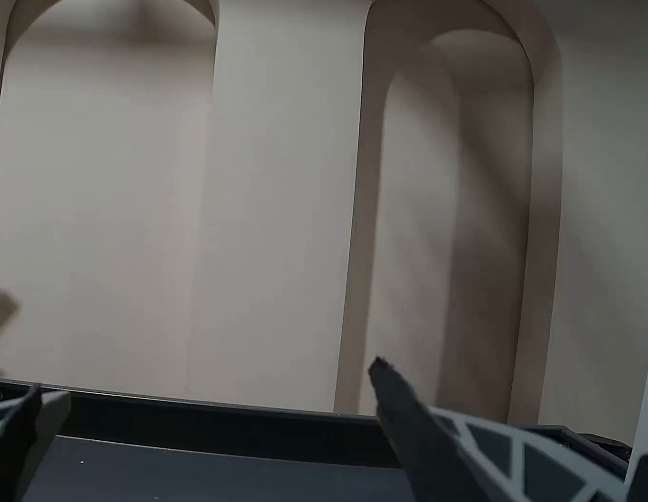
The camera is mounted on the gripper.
(1) depth of the spot at (340, 320)
Solution: 1.56 m
(2) Camera-to-spot at (343, 79) range?
Solution: 1.57 m
(3) Guess how far the spot at (59, 55) is from the lens.
Solution: 1.51 m
